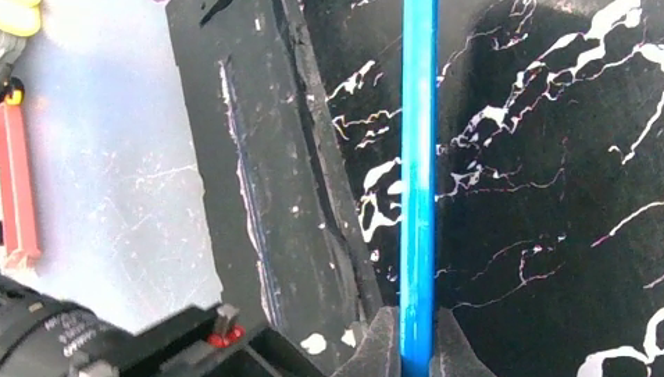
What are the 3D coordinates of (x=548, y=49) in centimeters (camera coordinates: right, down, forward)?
(10.4, -6.7, 28.4)

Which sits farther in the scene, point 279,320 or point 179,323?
point 279,320

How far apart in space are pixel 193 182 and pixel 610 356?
0.359 m

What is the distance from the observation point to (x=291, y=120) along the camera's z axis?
0.427 metres

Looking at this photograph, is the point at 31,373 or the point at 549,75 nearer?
the point at 31,373

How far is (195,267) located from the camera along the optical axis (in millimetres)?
494

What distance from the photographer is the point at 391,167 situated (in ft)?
1.153

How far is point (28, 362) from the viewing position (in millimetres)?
208

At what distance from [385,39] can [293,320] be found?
0.188 metres

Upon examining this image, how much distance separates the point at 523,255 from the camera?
280mm

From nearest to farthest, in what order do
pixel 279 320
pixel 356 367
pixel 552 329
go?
pixel 356 367 < pixel 552 329 < pixel 279 320

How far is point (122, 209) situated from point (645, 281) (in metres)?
0.484

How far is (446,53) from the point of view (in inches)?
13.02

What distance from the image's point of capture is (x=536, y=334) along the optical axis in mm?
270

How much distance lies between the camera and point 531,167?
11.17 inches

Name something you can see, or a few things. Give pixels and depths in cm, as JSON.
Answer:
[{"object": "blue strip", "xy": [418, 111], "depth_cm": 11.1}]

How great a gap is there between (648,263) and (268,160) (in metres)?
0.274

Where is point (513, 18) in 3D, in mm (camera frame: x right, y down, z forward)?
(92, -86, 302)
